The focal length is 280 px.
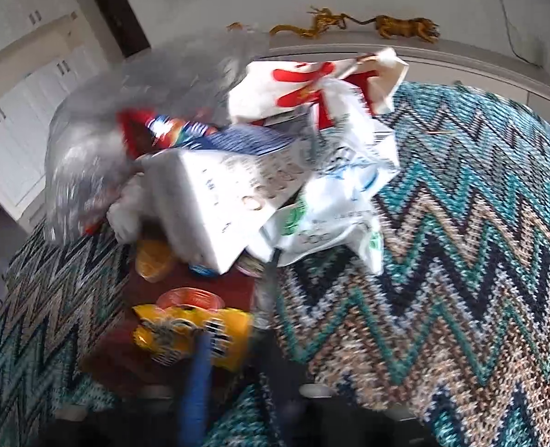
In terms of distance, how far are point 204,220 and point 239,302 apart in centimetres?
3.3

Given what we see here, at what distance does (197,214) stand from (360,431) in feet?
0.29

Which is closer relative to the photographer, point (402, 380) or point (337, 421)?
point (337, 421)

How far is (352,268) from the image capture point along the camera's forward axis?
141 mm

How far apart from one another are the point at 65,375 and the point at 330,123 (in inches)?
8.43

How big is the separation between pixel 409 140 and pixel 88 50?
2930mm

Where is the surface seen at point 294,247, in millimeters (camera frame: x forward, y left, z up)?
(137, -9, -12)

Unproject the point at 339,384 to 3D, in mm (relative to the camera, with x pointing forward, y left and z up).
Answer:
(101, -29, -64)

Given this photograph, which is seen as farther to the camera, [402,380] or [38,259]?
[38,259]

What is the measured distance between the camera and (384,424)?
6.4 cm

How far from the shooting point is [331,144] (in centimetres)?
13.0

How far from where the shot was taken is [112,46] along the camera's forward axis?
2.03 meters

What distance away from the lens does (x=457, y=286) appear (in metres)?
0.12

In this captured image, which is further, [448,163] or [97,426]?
[448,163]

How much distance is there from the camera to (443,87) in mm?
265

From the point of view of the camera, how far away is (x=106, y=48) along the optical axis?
6.544ft

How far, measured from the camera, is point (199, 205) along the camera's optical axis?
99 millimetres

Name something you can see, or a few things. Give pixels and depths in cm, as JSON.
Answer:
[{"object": "yellow label", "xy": [193, 327], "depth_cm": 9.5}, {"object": "white carton", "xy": [221, 202], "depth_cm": 10.5}]
